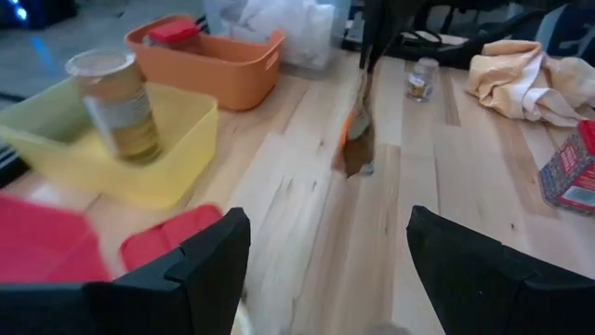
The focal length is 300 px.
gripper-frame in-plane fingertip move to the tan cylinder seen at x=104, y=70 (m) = 0.197 to the left / 0.048 up
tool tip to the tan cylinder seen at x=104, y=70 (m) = 0.285
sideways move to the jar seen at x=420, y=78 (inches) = 7.1 to the right
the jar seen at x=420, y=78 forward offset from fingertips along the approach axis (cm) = 40.4
